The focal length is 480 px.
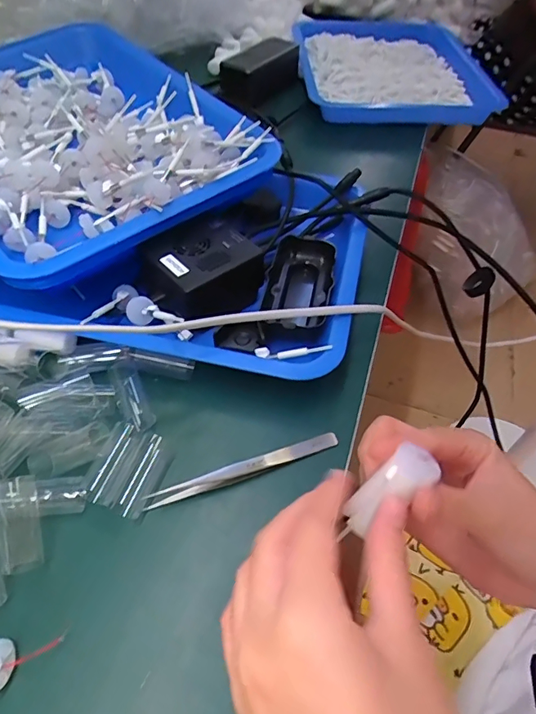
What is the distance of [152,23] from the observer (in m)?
0.670

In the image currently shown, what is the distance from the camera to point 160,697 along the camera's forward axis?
0.768ft

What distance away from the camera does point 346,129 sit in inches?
24.61

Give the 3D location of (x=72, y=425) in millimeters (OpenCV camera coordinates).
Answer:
(-130, 45, 319)

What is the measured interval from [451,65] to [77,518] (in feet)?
2.587

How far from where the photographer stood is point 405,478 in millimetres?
211

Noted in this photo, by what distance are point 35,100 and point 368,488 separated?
43.6cm

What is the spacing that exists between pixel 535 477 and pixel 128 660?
1121mm

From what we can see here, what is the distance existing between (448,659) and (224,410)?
0.313 meters

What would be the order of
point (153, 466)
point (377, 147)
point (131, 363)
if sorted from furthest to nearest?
point (377, 147), point (131, 363), point (153, 466)

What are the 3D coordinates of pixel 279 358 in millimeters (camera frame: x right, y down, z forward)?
(9, 1, 347)

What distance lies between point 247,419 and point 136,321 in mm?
110

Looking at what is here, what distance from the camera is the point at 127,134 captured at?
385 millimetres

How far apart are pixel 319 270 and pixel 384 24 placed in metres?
0.607

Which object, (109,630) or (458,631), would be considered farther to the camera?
(458,631)

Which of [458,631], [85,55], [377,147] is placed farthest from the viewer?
[377,147]

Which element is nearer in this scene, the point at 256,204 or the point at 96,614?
the point at 96,614

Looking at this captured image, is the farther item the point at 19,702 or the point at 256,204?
the point at 256,204

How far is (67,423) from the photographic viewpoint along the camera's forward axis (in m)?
0.318

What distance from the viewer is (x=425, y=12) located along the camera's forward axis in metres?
0.781

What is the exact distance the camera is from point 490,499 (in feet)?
0.763

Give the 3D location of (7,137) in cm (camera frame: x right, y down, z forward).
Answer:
(-21.8, -18.4, 40.3)

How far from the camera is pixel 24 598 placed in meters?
0.257
